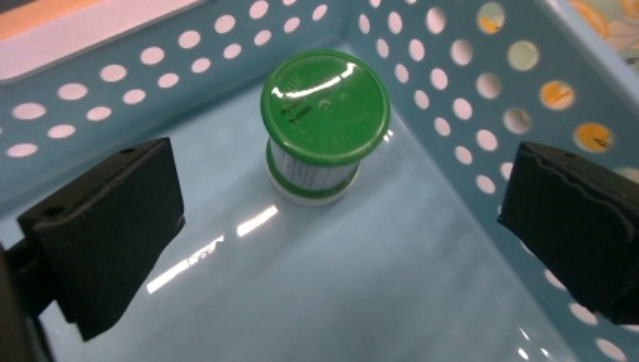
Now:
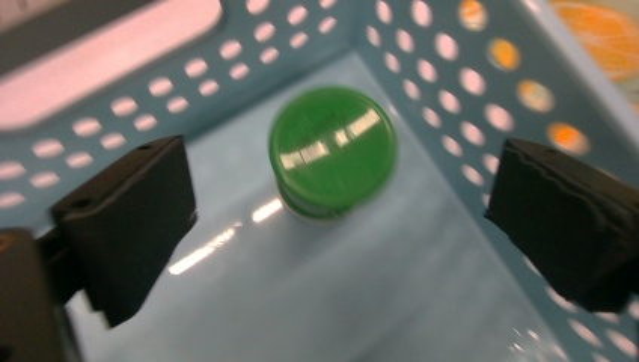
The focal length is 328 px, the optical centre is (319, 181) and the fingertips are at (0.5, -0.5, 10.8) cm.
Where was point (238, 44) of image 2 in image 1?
[234, 20]
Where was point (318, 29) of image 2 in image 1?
[311, 15]
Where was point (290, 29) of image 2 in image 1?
[284, 11]
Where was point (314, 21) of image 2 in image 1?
[307, 6]
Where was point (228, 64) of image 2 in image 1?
[222, 41]
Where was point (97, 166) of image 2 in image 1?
[80, 141]
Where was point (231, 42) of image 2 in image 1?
[226, 18]
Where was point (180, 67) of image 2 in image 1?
[174, 37]
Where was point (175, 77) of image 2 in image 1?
[168, 47]
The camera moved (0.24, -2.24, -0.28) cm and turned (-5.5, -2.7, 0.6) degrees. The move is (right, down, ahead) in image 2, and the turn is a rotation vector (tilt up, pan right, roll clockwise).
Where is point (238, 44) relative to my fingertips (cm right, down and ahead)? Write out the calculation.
In image 1: (234, 20)
Lens distortion: small
With the camera's turn undone = (234, 20) rotated by (5.5, 2.7, -0.6) degrees = (244, -18)
Parallax in y = -18 - 44 = -62 px
Pixels from centre = -18 - 181 = -199 px
Depth = (focal length * move down - pixels from centre * move ahead) / parallax = (328 * (-2.24) - (-199) * (-0.28)) / (-62) = (-734.72 - 55.72) / (-62) = -790.44 / (-62) = 12.7 cm
Right of the camera = (x - centre x) * depth / focal length = (238 - 319) * 12.7 / 328 = -3.1 cm
Down from the camera = (y - centre y) * depth / focal length = (44 - 181) * 12.7 / 328 = -5.3 cm
From the fingertips = (right, down, depth) - fingertips = (-3.1, -5.3, 12.7) - (0.5, -0.5, 10.8) = (-3.6, -4.8, 1.9) cm
Between the fingers? no
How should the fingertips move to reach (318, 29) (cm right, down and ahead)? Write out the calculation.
In image 1: (311, 15)
Lens distortion: small
With the camera's turn undone = (311, 15) rotated by (5.5, 2.7, -0.6) degrees = (324, -27)
Parallax in y = -27 - 29 = -56 px
Pixels from centre = -27 - 181 = -208 px
Depth = (focal length * move down - pixels from centre * move ahead) / parallax = (328 * (-2.24) - (-208) * (-0.28)) / (-56) = (-734.72 - 58.24) / (-56) = -792.96 / (-56) = 14.2 cm
Right of the camera = (x - centre x) * depth / focal length = (318 - 319) * 14.2 / 328 = 0.0 cm
Down from the camera = (y - centre y) * depth / focal length = (29 - 181) * 14.2 / 328 = -6.6 cm
From the fingertips = (right, down, depth) - fingertips = (0.0, -6.6, 14.2) - (0.5, -0.5, 10.8) = (-0.5, -6.1, 3.4) cm
Between the fingers? no
